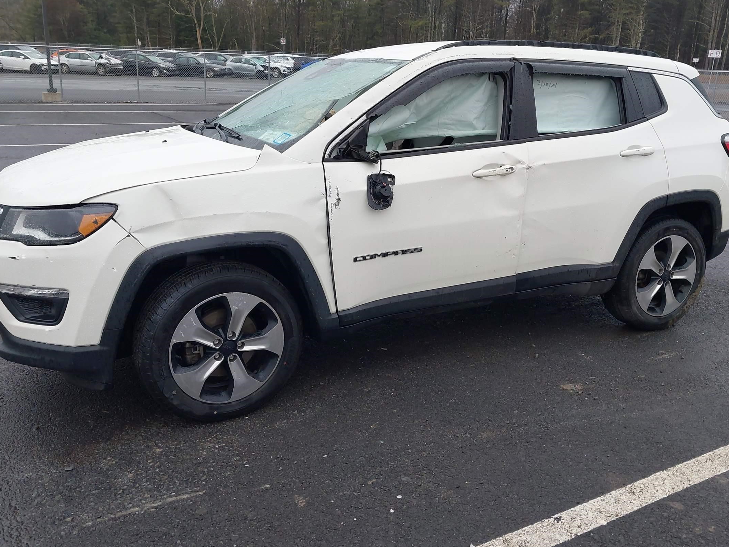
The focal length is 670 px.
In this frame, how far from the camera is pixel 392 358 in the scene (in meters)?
4.11

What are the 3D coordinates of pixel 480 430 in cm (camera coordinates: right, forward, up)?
(57, 331, -78)

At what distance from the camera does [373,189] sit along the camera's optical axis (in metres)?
3.33

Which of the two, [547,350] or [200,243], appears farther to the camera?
[547,350]

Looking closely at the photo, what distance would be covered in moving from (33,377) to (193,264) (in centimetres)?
130

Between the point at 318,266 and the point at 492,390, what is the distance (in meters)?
1.23

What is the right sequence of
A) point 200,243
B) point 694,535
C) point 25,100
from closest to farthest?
point 694,535 → point 200,243 → point 25,100

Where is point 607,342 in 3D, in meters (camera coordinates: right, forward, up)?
(1.61, 4.40, -0.46)

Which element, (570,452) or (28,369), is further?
(28,369)

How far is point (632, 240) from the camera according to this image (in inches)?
165

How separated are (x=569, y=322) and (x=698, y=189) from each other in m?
1.23

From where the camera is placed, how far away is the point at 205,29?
71.0 meters

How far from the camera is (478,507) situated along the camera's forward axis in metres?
2.73

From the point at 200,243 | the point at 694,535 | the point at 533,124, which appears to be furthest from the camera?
the point at 533,124

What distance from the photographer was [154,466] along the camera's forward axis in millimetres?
2988

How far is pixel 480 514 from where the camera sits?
2682mm

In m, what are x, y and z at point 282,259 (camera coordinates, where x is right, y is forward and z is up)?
(-0.40, 3.32, 0.07)

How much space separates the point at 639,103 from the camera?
13.7 ft

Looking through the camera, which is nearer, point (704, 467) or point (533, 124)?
point (704, 467)

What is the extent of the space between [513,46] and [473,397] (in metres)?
2.03

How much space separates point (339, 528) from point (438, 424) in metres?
0.92

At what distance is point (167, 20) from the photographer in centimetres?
7267

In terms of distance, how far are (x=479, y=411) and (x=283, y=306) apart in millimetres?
1157
